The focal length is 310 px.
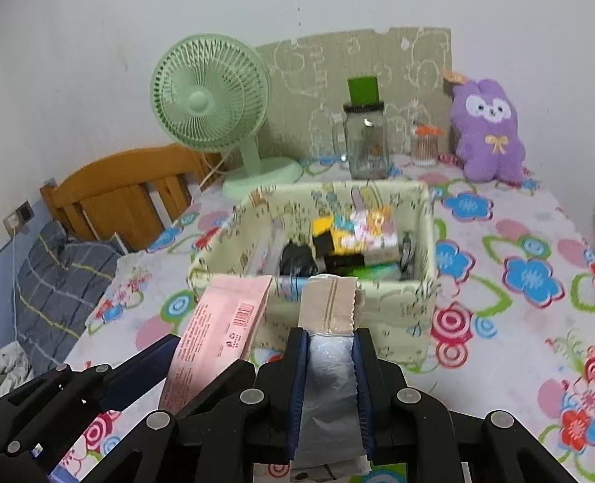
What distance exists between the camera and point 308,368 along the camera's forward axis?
109mm

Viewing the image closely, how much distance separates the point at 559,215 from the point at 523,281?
0.193 meters

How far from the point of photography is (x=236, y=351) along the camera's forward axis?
13.3 cm

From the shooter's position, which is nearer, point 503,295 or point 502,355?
point 502,355

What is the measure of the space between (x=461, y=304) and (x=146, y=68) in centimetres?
85.8

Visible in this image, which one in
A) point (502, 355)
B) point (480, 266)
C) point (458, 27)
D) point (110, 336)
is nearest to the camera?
point (502, 355)

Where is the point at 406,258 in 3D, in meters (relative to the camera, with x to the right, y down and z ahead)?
(0.106, 0.016, 0.285)

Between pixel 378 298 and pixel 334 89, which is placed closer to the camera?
pixel 378 298

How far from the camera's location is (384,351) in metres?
0.227

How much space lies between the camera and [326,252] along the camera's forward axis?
0.255 metres

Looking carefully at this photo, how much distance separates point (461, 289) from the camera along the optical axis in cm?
28.8

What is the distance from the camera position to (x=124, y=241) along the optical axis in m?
1.008

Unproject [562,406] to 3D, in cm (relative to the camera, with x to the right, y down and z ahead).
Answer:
(21.5, 13.3, 15.0)

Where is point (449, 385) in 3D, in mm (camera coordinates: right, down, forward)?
(123, 118, 208)

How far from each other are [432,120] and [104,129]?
0.923 meters

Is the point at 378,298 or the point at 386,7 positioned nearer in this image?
the point at 378,298

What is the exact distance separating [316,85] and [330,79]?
0.035 meters

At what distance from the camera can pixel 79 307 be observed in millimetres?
747

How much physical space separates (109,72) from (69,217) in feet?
2.257

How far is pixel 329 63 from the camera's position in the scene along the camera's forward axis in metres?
0.562

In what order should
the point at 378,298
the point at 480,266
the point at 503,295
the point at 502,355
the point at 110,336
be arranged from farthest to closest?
the point at 110,336
the point at 480,266
the point at 503,295
the point at 502,355
the point at 378,298

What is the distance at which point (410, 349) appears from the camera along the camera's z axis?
0.217 metres

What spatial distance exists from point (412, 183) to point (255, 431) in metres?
0.282
